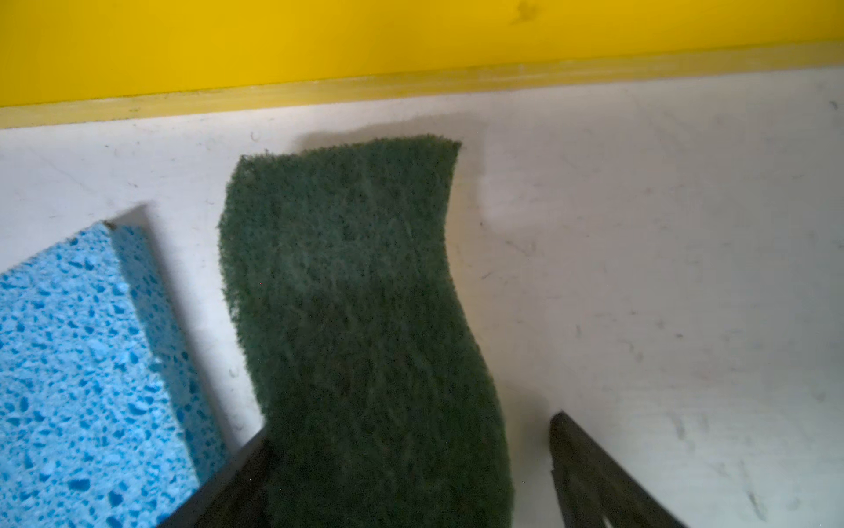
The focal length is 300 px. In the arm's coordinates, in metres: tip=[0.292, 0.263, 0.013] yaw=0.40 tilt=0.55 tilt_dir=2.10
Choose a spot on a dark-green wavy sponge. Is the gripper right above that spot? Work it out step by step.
Dark-green wavy sponge: at (355, 297)
Where the gripper would land: (423, 422)
Offset right in the image: about -0.016 m
Offset up in the image: about 0.041 m
Image right, in the arm's axes = (cos(yaw), sin(yaw)) = (cos(0.40), sin(0.40)) = (0.921, 0.389)
Image up, in the arm's axes = (-sin(yaw), cos(yaw)) = (-0.389, 0.921)
Move = offset right * image right + offset up * image up = -0.016 * (0.921, 0.389) + 0.041 * (-0.389, 0.921) = (-0.031, 0.032) m
Target = tip + move = (0.292, 0.263) + (-0.031, 0.032) = (0.261, 0.295) m
Length of the move = sqrt((-0.031)^2 + 0.032^2) = 0.045 m
Lined up (within 0.02 m)? 0.045 >= 0.02, so no
